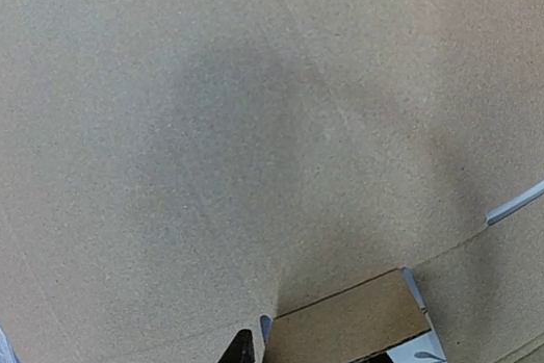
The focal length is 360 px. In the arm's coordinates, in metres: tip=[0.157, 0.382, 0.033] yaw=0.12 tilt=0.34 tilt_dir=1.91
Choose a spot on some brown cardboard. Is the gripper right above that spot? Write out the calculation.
Brown cardboard: at (370, 318)
Spot straight below the gripper: (303, 344)
Offset right in the picture ≈ 0.019 m
Offset up in the picture ≈ 0.009 m
Picture right, in the arm's axes = (cos(yaw), sin(yaw)) = (cos(0.12), sin(0.12)) = (0.993, 0.120)
Picture up, in the arm's axes = (-sin(yaw), cos(yaw)) = (-0.120, 0.993)
Move = offset right * picture right + offset up * picture up = 0.019 * (0.993, 0.120) + 0.009 * (-0.120, 0.993) = (0.018, 0.011) m
New position = tip + move = (0.157, 0.382) + (0.018, 0.011) = (0.175, 0.393) m
Length of the move = sqrt(0.018^2 + 0.011^2) = 0.021 m
Lined up (within 0.02 m)? 0.021 >= 0.02, so no
